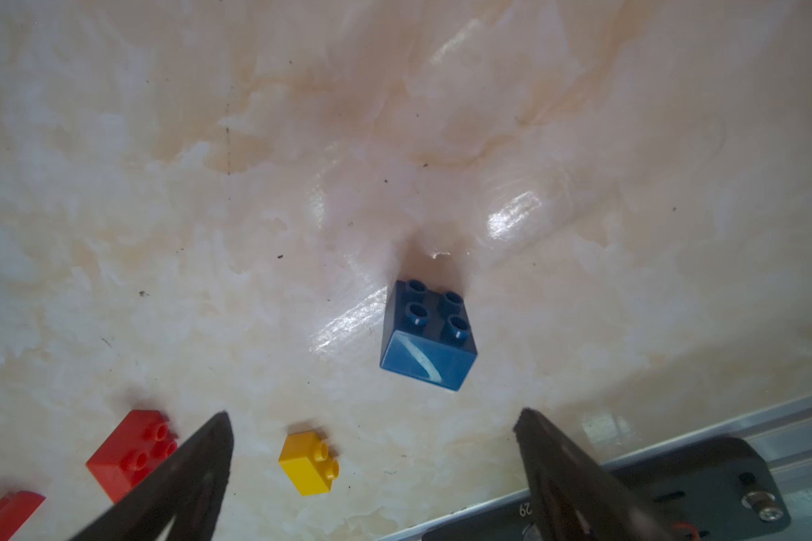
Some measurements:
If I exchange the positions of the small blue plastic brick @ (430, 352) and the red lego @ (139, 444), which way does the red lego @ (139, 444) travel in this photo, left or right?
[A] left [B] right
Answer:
B
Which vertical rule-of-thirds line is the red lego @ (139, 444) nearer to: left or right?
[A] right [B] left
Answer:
B
